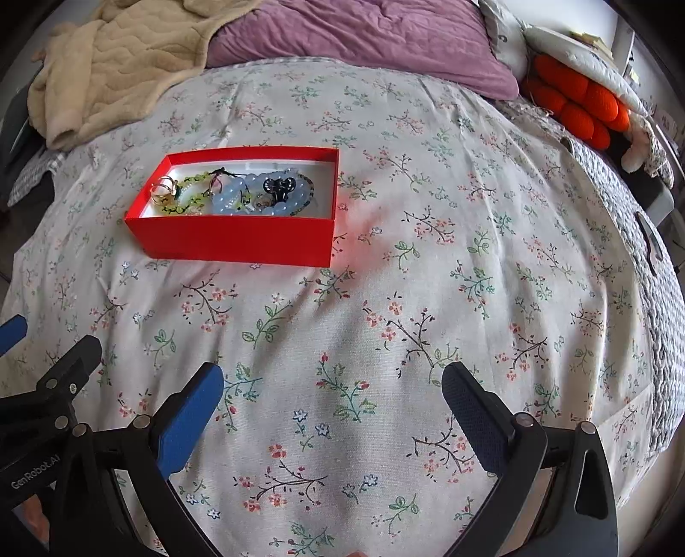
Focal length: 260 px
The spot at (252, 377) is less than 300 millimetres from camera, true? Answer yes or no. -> Yes
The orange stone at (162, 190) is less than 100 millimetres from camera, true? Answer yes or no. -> No
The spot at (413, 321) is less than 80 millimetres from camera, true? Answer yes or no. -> No
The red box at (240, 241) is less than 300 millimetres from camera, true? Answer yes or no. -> Yes
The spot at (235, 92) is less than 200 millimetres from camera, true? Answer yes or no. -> No
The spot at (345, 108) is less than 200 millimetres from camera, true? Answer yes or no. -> No
